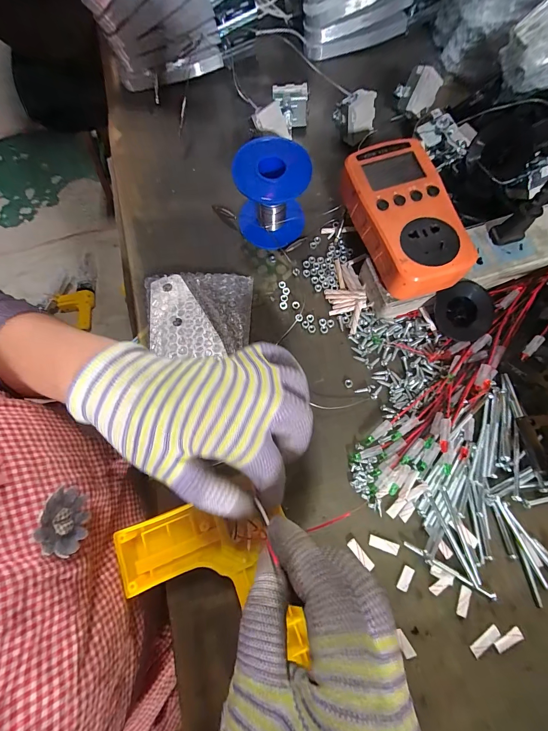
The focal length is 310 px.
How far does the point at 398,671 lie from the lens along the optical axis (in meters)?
0.127

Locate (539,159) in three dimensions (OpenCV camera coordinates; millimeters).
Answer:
(225, -174, 260)

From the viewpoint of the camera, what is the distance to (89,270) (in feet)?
3.845

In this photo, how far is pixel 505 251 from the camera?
261mm

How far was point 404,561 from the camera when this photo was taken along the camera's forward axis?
233mm

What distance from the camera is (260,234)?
302mm

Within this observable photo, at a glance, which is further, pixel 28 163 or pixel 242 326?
pixel 28 163

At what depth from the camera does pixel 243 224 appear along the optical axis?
308mm

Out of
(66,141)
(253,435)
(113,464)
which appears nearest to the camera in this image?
(253,435)

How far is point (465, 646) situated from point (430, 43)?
619mm

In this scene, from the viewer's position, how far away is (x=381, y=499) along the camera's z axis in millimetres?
243

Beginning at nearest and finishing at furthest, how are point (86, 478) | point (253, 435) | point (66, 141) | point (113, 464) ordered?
point (253, 435) → point (86, 478) → point (113, 464) → point (66, 141)

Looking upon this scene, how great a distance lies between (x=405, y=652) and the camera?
21.9 cm

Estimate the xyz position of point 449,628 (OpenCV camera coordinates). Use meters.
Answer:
(0.128, 0.192, 0.223)

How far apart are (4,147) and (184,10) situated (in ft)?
4.786

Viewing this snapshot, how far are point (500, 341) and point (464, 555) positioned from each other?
17.3 centimetres

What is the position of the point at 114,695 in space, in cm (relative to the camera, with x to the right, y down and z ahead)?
(-9.1, 19.0, 17.6)

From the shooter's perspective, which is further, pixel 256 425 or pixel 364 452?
pixel 364 452

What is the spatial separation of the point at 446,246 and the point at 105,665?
1.107 ft

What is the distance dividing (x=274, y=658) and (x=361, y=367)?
20.3 cm

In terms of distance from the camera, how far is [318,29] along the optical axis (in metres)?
0.349

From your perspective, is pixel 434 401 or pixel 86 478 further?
pixel 434 401

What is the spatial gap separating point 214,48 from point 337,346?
1.176 ft
